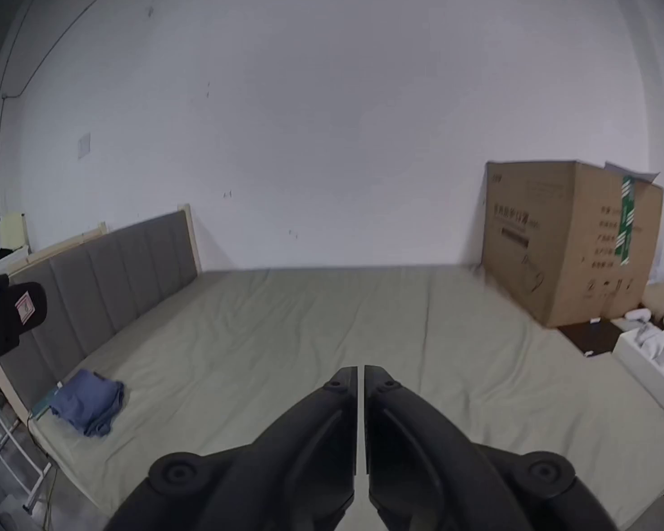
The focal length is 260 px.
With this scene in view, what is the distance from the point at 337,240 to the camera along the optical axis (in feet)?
3.96

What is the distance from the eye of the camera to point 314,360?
601mm

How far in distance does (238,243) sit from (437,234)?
3.270 ft

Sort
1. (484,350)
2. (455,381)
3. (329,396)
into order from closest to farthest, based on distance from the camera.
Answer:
(329,396)
(455,381)
(484,350)

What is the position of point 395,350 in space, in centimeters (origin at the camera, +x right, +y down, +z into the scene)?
(15.7, 21.3, 60.4)

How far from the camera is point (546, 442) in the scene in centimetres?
26.6

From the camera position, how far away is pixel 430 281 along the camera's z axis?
3.228ft

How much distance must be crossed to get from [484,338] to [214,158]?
1.37m

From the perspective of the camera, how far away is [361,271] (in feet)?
3.76

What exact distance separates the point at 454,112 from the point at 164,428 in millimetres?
1454

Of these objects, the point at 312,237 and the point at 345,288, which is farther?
the point at 312,237

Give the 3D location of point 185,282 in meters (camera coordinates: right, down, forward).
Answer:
(-0.757, 0.085, 1.194)

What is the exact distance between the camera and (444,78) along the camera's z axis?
869 millimetres

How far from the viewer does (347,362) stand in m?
0.58

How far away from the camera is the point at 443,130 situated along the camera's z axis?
963mm

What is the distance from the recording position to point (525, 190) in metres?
0.68

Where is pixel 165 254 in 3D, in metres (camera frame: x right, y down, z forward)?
(-0.788, -0.049, 1.050)

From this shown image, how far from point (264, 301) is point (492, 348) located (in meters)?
0.77

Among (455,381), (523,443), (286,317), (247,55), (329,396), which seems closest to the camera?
(329,396)

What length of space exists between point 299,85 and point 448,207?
894 millimetres

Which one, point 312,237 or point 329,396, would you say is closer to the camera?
point 329,396

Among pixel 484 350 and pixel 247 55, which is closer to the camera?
pixel 484 350

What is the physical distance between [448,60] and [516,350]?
3.933ft
